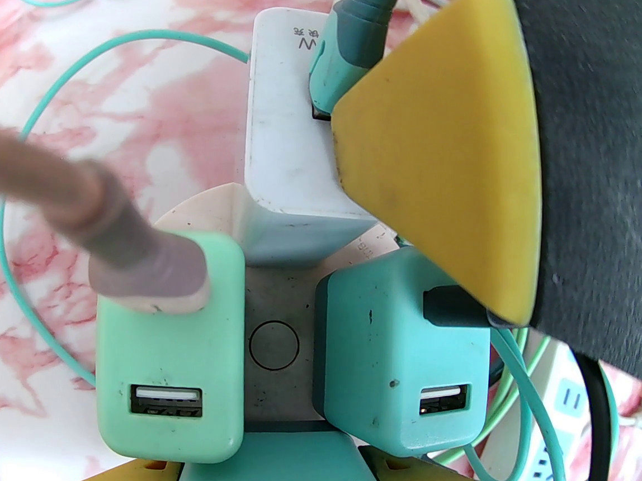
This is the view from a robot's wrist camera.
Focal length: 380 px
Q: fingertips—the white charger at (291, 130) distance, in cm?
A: 7.8 cm
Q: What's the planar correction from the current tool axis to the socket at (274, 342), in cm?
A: 0.6 cm right, 2.2 cm up
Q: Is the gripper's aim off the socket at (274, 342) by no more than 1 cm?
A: no
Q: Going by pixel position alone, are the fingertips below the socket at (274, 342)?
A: yes
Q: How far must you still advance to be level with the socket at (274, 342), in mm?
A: 20 mm
